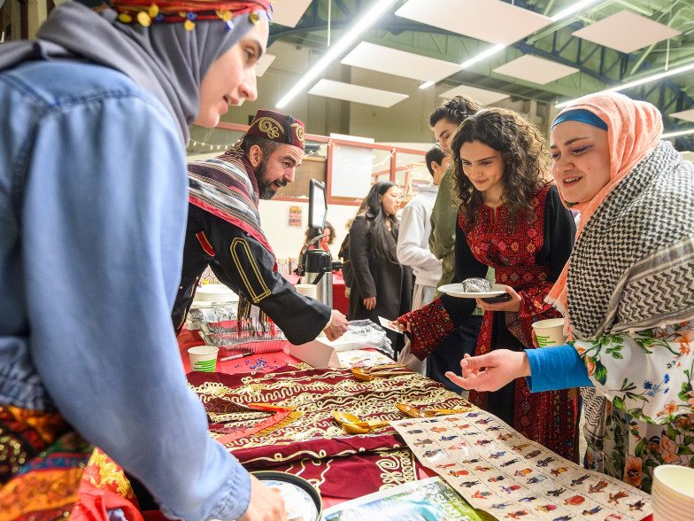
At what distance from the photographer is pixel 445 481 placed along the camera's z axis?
935mm

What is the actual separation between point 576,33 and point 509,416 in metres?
7.06

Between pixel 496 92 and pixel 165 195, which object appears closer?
pixel 165 195

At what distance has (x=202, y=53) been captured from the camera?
2.09 ft

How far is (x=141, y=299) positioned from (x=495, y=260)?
156 centimetres

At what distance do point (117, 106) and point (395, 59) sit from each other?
8.39 metres

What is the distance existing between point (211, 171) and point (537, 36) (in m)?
11.7

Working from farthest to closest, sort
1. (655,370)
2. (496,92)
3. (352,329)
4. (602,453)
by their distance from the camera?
(496,92), (352,329), (602,453), (655,370)

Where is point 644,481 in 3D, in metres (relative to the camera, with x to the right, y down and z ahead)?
(0.70, 0.52, 1.02)

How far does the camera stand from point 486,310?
5.83 feet

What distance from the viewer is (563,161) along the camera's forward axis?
1.19 metres

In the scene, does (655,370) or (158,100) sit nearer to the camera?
(158,100)

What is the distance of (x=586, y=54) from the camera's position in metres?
12.9

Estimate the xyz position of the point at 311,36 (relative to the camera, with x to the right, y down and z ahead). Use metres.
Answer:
(-0.82, -5.29, 11.13)

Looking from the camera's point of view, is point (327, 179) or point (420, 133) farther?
point (420, 133)

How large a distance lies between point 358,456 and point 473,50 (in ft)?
44.6

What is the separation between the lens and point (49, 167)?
0.43 m

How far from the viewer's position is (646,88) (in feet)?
43.4

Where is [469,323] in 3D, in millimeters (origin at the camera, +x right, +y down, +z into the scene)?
(520, 268, 1900)

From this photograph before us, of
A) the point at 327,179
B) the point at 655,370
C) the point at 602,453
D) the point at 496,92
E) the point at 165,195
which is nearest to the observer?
the point at 165,195

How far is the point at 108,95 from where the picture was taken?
18.1 inches

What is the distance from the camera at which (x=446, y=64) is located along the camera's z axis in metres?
8.11

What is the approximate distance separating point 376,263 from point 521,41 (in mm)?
10446
